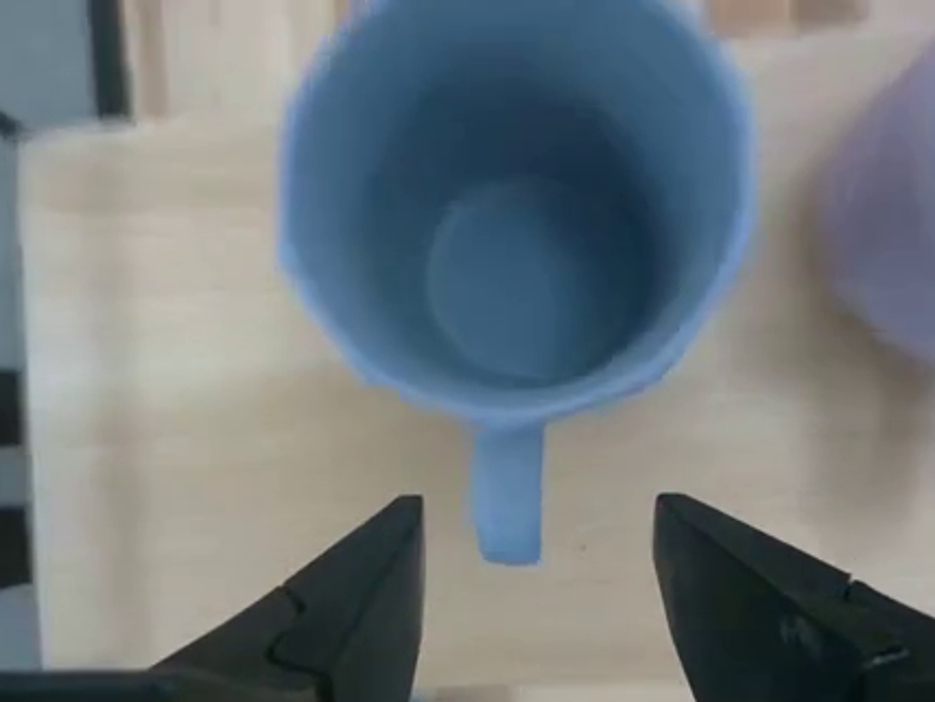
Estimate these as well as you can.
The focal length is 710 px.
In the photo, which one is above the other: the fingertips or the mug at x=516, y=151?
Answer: the mug at x=516, y=151
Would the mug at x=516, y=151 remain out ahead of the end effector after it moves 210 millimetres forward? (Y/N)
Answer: N
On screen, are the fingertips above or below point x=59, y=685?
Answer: above
